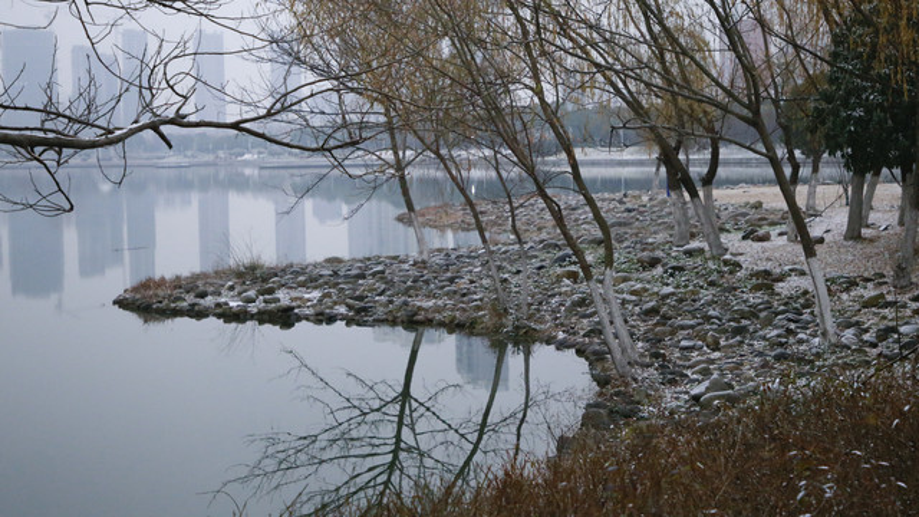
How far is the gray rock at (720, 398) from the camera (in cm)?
755.9
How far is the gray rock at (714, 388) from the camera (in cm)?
792.6
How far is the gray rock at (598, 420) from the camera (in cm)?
798.0
